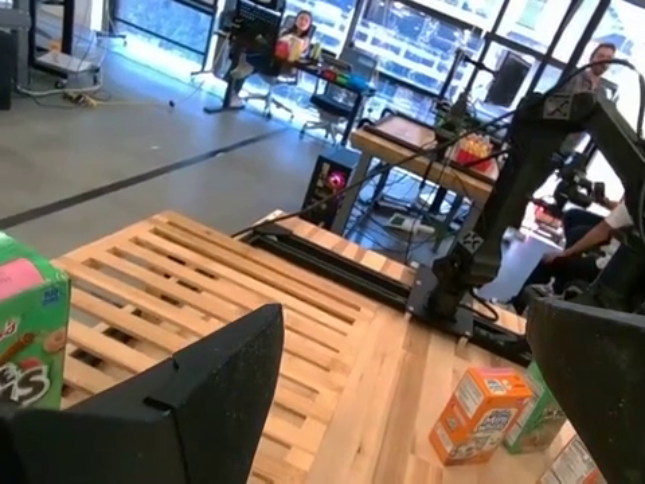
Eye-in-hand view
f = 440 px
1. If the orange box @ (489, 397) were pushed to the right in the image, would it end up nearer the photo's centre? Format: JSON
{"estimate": "no"}
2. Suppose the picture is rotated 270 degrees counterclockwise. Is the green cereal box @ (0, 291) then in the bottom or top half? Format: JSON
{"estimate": "top"}
